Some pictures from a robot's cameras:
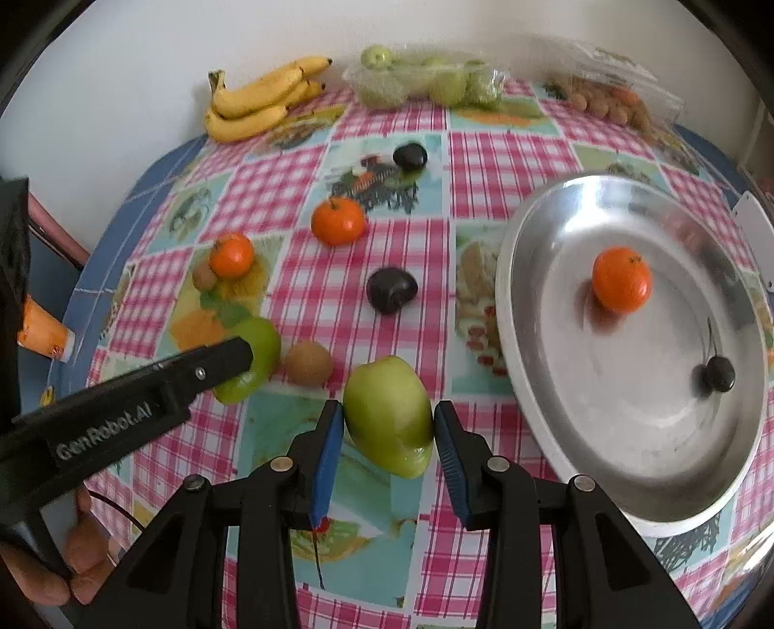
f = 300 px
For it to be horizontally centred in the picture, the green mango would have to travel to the right.
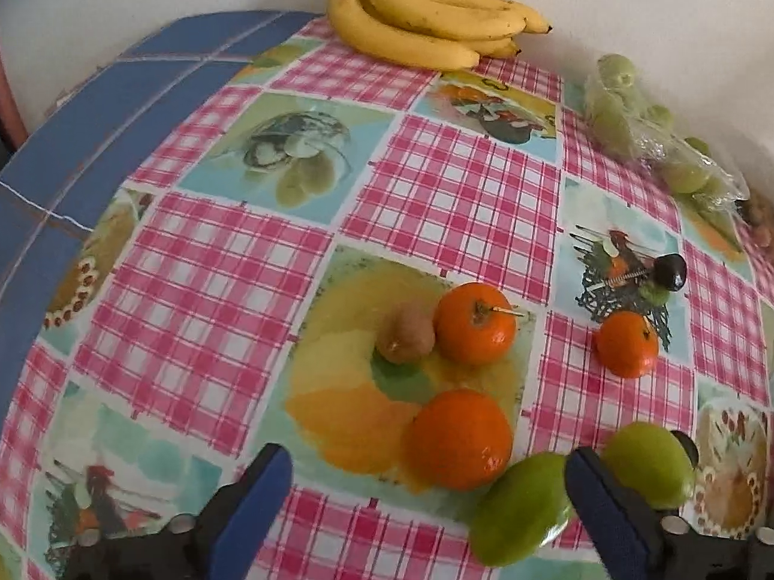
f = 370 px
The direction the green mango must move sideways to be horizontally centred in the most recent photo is left.
